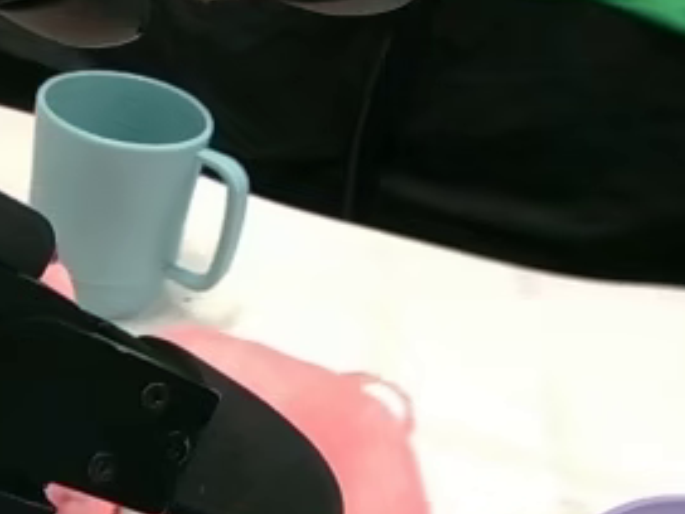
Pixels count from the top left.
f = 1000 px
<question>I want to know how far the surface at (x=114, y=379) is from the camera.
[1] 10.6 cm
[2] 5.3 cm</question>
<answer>[1]</answer>
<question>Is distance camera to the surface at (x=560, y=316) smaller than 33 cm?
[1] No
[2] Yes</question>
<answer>[1]</answer>
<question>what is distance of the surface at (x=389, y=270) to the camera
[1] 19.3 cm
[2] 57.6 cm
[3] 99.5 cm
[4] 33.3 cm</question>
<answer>[2]</answer>
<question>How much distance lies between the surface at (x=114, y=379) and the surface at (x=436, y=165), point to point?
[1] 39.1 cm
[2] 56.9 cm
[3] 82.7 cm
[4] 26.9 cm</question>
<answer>[3]</answer>
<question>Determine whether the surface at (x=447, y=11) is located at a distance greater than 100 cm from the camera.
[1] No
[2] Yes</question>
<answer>[1]</answer>
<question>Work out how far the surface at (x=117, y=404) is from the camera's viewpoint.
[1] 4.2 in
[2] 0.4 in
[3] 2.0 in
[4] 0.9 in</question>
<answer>[1]</answer>
